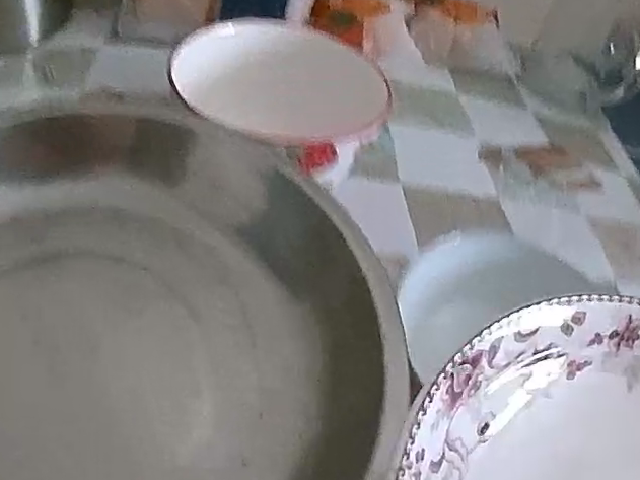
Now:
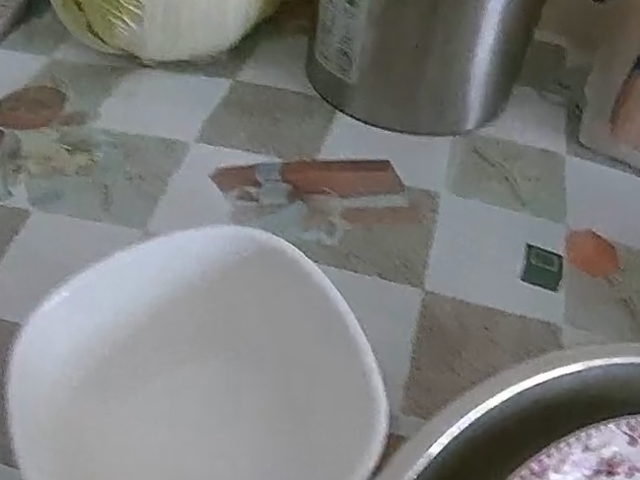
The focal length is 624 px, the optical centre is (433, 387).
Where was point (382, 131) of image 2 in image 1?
out of view
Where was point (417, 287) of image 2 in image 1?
out of view
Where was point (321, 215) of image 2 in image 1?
out of view
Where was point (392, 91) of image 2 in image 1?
out of view
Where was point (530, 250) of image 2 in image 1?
hidden
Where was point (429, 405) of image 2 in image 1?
out of view
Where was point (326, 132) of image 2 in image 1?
out of view
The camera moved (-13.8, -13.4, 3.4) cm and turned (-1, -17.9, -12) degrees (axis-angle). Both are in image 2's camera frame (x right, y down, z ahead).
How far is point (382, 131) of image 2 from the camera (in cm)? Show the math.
Match in image 1: out of view, so can't triangulate
Estimated depth ≈ 32.3 cm
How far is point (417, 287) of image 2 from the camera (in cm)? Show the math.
Match in image 1: out of view, so can't triangulate
Estimated depth ≈ 27.7 cm
